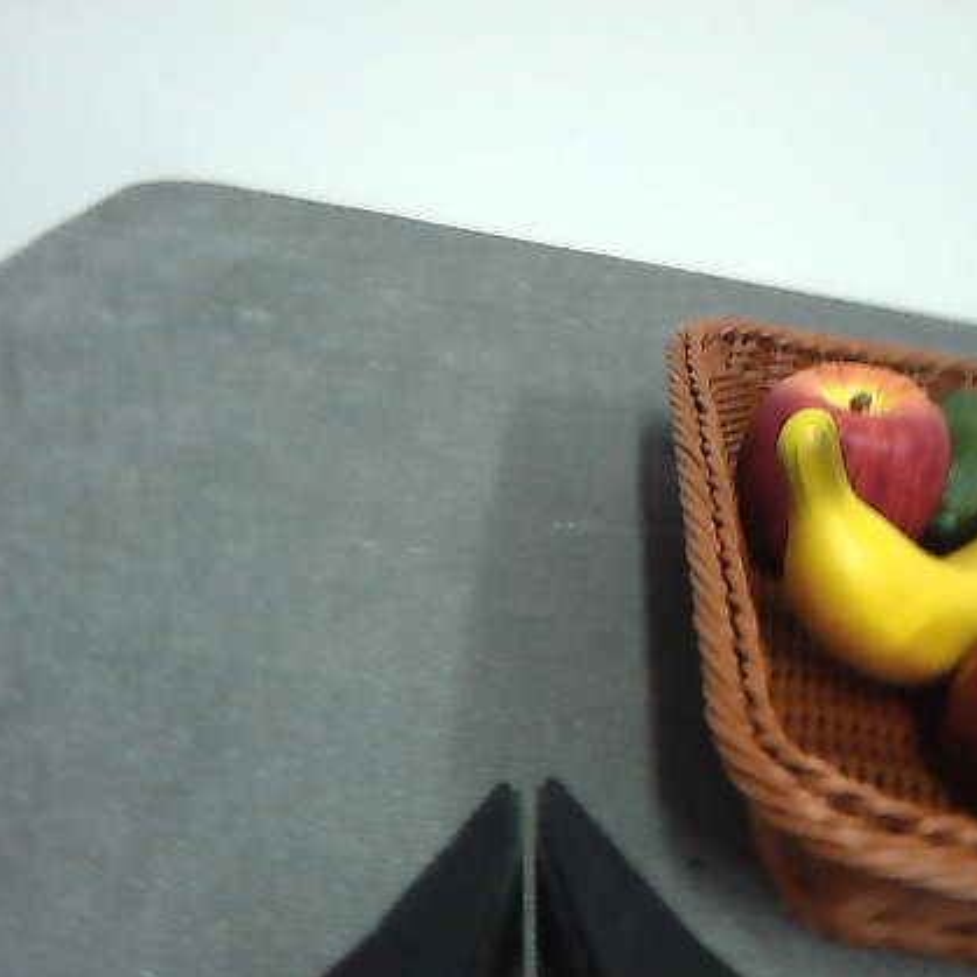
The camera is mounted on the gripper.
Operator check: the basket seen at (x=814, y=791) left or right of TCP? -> Measured against the claw, the basket seen at (x=814, y=791) lies right.
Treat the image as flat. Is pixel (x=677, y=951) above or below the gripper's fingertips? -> In the image, pixel (x=677, y=951) is below the gripper's fingertips.
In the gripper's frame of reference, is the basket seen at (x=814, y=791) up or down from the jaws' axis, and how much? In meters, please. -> The up/down offset of the basket seen at (x=814, y=791) from the tool axis, in the tool frame, is 0.049 m down.
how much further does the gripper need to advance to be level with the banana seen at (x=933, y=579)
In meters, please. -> Only counting the approach direction, the banana seen at (x=933, y=579) is forward of the fingertip plane by 0.181 m.
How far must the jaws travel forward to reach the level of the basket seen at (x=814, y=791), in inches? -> Depth-wise, along the approach, the basket seen at (x=814, y=791) lies in front of the fingers by 3.2 in.
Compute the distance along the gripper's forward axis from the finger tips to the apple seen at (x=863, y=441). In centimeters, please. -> The remaining forward travel before the fingers are even with the apple seen at (x=863, y=441) is 22.8 cm.
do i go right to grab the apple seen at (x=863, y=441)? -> Yes.
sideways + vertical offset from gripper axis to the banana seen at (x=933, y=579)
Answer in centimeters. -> In the gripper's own frame, pointing the fingers straight at the banana seen at (x=933, y=579) calls for a shift of 11.6 cm right and 4.2 cm down.
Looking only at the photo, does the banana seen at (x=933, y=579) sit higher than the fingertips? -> Yes.
